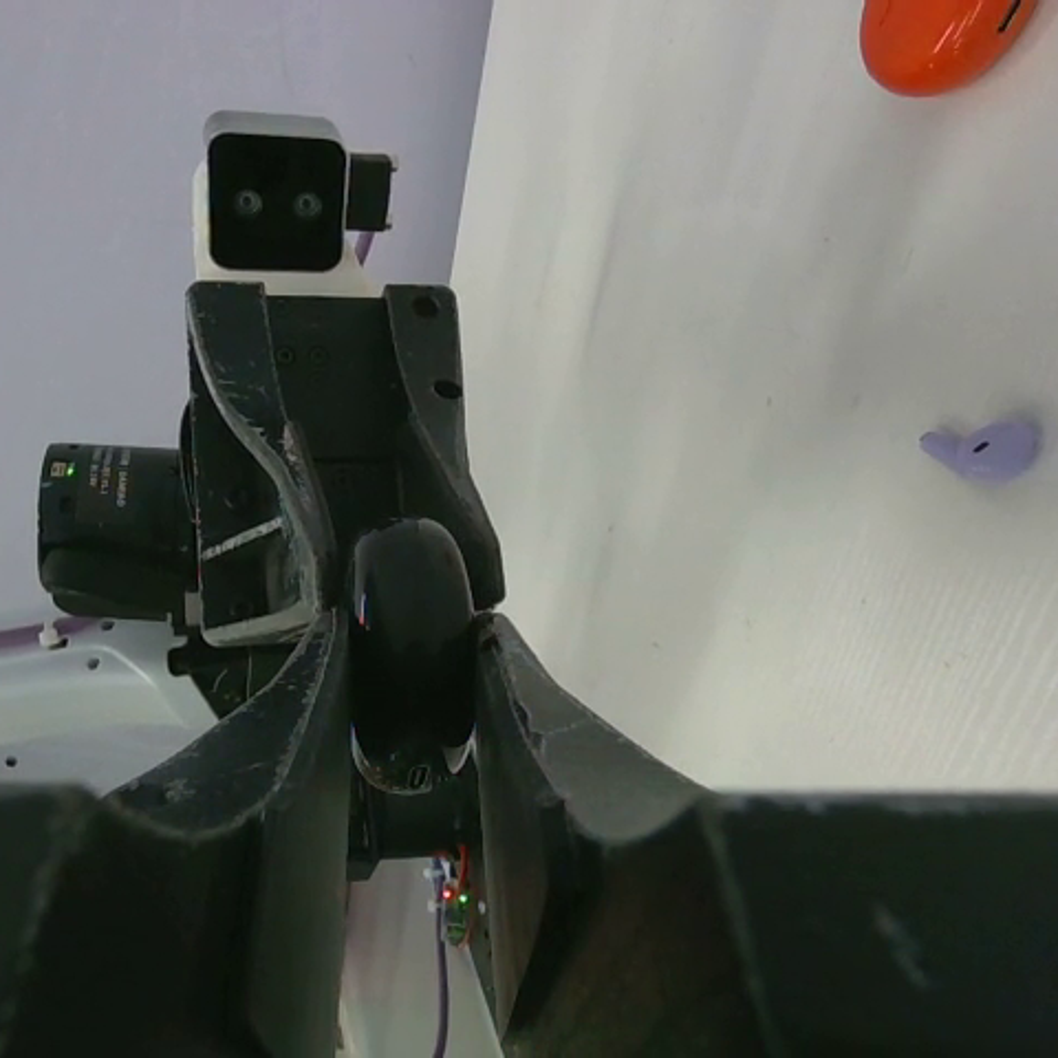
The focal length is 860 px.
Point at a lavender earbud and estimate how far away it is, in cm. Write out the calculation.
Pixel: (995, 452)
Opposite edges: (924, 451), (1037, 451)
Size in the image = 1037 − 924 = 113 px
Physical size ≈ 2.9 cm
Distance from the camera = focal length × physical size / size in the image = 860 × 2.9 / 113 = 22.1 cm
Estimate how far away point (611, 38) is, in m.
0.440
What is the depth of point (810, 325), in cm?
29.2
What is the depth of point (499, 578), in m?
0.172
